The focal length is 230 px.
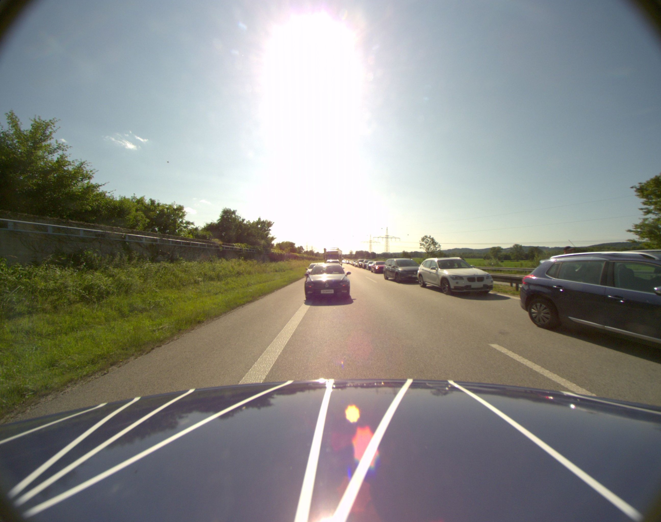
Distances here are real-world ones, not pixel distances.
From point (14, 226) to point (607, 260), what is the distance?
14.3 metres

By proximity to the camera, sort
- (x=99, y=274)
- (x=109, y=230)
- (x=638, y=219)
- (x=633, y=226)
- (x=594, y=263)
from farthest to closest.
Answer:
(x=638, y=219)
(x=633, y=226)
(x=109, y=230)
(x=99, y=274)
(x=594, y=263)

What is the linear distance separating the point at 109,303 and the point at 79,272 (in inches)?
59.3

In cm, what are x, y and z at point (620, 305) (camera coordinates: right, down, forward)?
(434, 63, 348)

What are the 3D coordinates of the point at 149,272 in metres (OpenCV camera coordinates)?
(-7.61, 0.36, 9.70)

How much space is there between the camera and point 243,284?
15.3 metres

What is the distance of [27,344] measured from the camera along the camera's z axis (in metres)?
4.78

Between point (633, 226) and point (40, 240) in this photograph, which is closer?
point (40, 240)

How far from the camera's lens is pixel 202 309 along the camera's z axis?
8617mm

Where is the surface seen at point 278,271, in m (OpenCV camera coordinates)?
(-6.23, 0.94, 27.36)

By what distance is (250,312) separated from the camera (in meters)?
7.89

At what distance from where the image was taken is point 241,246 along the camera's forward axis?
21097 millimetres

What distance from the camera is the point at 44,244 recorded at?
6.95 m

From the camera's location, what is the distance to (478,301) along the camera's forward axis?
28.1ft

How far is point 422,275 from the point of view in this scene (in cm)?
1207

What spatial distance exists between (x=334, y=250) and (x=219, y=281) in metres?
27.6

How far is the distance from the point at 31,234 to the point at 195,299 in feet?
16.3

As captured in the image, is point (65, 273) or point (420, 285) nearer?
point (65, 273)

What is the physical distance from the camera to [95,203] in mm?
9194

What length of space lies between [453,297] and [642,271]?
621 cm

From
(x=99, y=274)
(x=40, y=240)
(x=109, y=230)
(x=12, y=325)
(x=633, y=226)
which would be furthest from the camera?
(x=633, y=226)

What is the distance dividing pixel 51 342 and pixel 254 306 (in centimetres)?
504

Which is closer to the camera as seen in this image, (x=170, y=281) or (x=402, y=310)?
(x=402, y=310)
